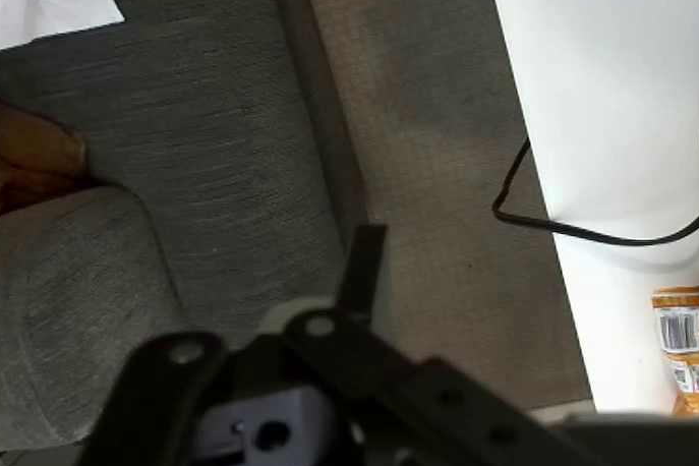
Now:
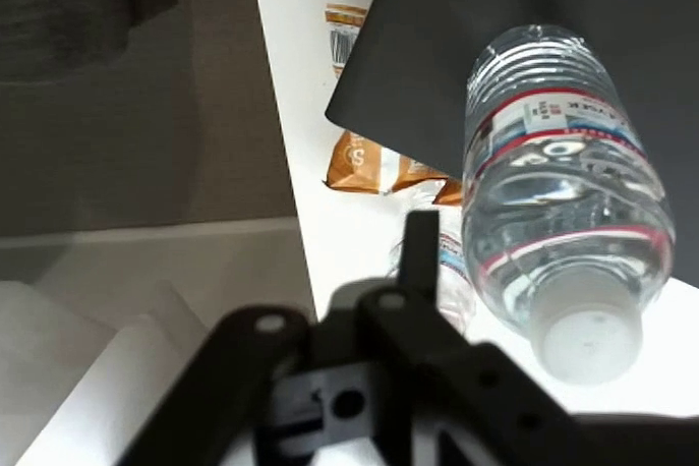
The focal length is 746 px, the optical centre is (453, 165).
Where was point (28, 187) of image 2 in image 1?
hidden
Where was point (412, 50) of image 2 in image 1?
out of view
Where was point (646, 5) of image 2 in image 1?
out of view
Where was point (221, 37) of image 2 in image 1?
[408, 250]
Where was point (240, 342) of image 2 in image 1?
on the gripper
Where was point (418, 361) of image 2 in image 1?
on the gripper
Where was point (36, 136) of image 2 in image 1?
hidden
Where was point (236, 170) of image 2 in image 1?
hidden
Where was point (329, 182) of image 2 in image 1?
out of view
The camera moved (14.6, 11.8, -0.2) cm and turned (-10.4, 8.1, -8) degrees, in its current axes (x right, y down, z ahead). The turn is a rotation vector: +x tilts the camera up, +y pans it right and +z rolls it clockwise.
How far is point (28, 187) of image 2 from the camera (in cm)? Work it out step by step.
In image 1: hidden, so can't triangulate
Depth ≈ 155.7 cm
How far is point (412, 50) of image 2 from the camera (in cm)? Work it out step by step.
In image 1: out of view, so can't triangulate
Depth ≈ 35.6 cm
